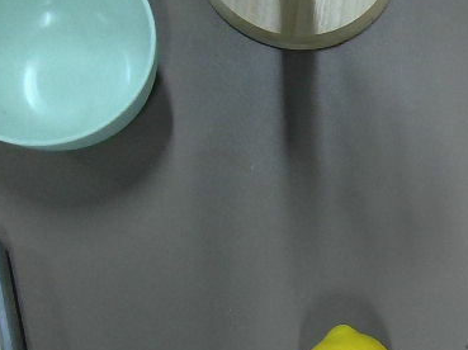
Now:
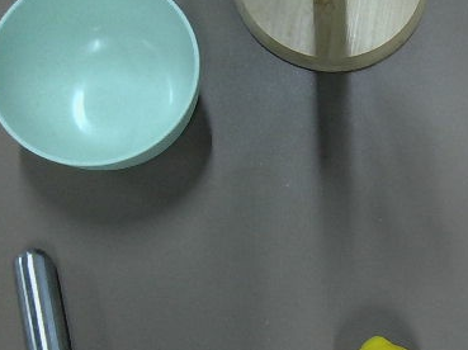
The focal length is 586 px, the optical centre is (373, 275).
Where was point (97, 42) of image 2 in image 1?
[48, 16]
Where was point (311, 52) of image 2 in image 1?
[277, 29]
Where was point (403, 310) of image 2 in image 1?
[372, 297]
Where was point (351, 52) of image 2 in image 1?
[319, 30]
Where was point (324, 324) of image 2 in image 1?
[289, 311]
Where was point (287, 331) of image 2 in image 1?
[251, 319]
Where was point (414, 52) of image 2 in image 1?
[384, 30]
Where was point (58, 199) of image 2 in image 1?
[11, 181]
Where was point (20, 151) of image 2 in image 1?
out of view
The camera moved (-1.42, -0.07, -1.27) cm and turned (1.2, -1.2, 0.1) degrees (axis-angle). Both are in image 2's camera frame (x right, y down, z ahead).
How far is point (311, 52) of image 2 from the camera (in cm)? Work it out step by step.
Same point in image 1: (277, 29)
Lens distortion: small
Without the rotation = (277, 29) rotated by (-1.2, 1.2, -0.1) degrees = (290, 44)
Disparity in x = 290 − 311 = -21 px
Pixels from centre = 290 − 373 = -83 px
Depth = (focal length × move right − pixels from centre × move ahead) / disparity = (586 × (-1.42) − (-83) × (-1.27)) / (-21) = (-832.12 − 105.41) / (-21) = -937.53 / (-21) = 44.6 cm
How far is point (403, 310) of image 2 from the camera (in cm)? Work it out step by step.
Same point in image 1: (372, 297)
Lens distortion: small
Without the rotation = (372, 297) rotated by (-1.2, 1.2, -0.1) degrees = (384, 309)
Disparity in x = 384 − 403 = -19 px
Pixels from centre = 384 − 373 = 11 px
Depth = (focal length × move right − pixels from centre × move ahead) / disparity = (586 × (-1.42) − 11 × (-1.27)) / (-19) = (-832.12 − (-13.97)) / (-19) = -818.15 / (-19) = 43.1 cm
